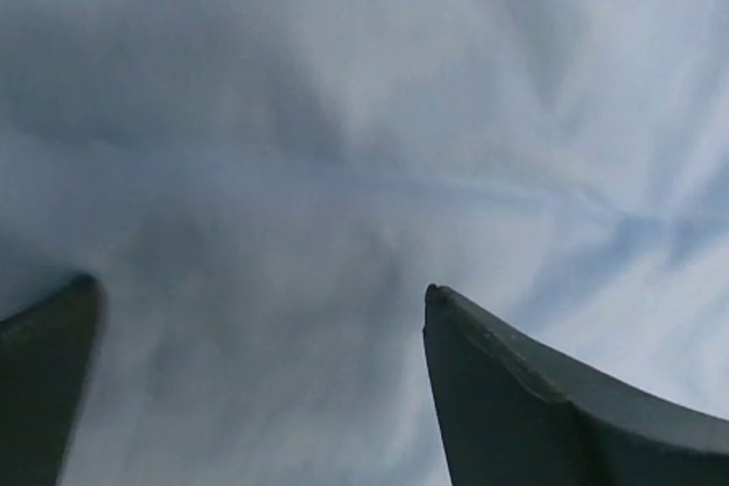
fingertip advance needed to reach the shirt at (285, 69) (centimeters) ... 4.2
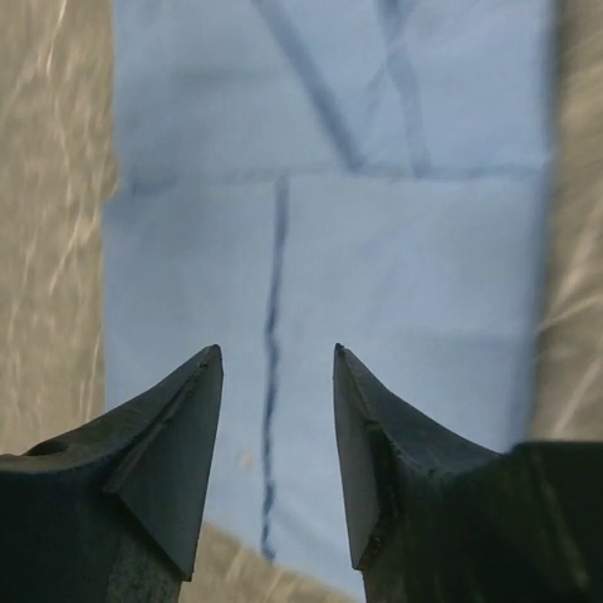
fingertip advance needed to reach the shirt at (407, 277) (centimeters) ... 7.1
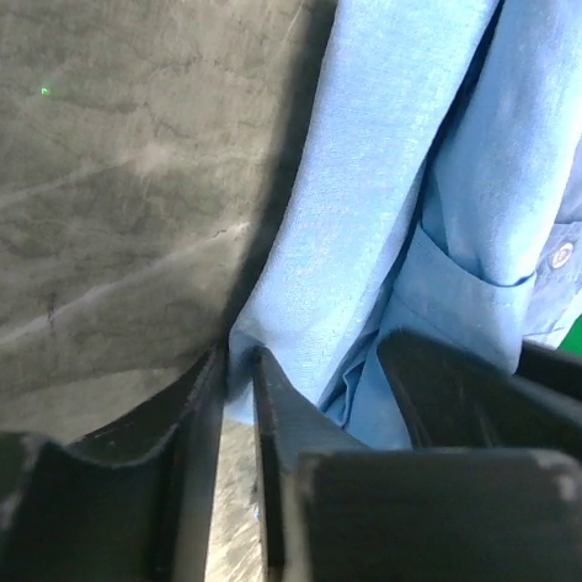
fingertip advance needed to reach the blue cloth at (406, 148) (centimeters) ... 3.1
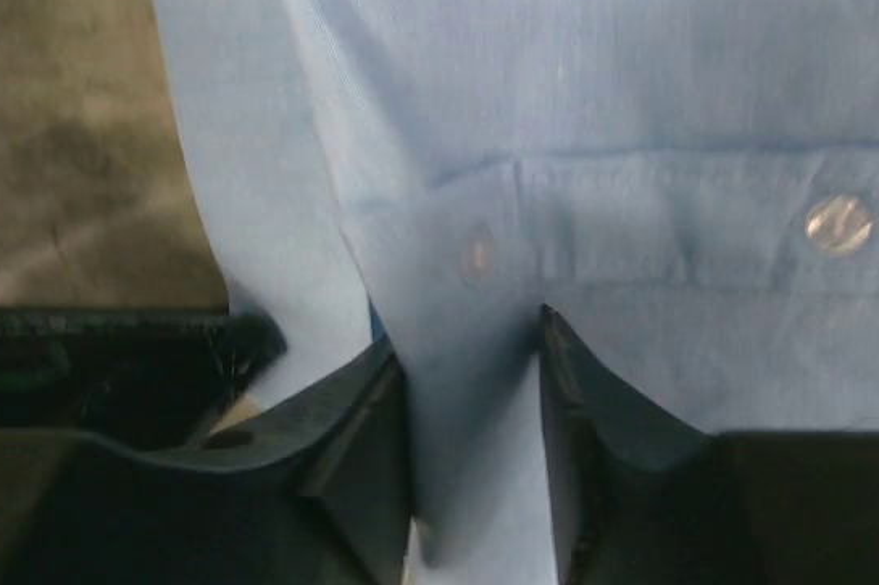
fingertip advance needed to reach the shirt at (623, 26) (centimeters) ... 4.2
